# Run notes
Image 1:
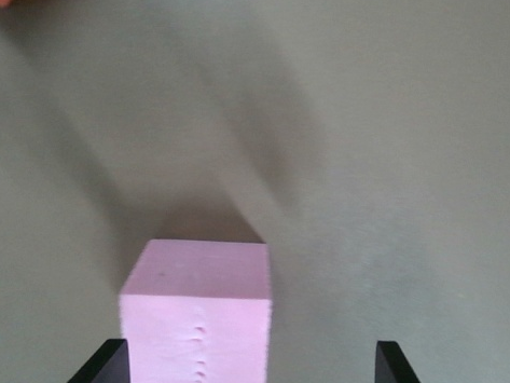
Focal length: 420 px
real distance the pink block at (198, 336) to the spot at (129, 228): 0.08 m.
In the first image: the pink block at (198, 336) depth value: 0.18 m.
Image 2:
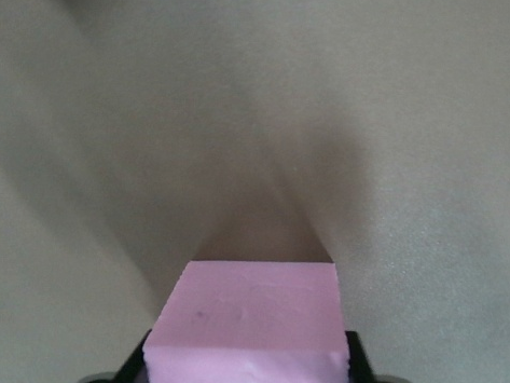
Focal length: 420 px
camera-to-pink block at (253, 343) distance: 0.12 m.
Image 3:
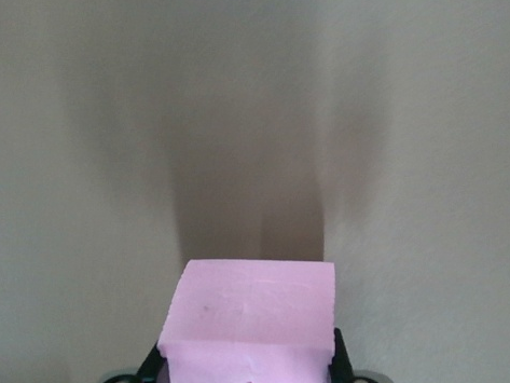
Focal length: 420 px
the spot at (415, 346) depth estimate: 0.21 m.
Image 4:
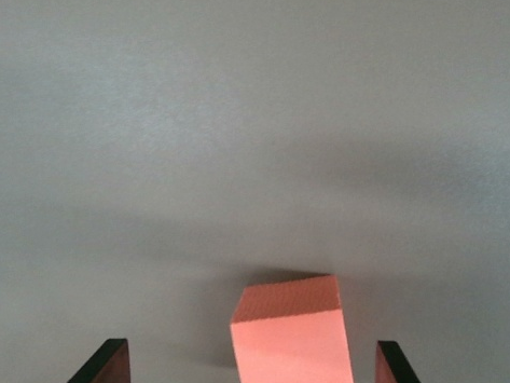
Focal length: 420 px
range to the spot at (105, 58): 0.27 m.
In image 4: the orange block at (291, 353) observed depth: 0.22 m.
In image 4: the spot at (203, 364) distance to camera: 0.29 m.
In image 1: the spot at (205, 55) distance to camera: 0.20 m.
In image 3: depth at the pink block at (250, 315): 0.13 m.
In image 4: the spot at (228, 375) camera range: 0.29 m.
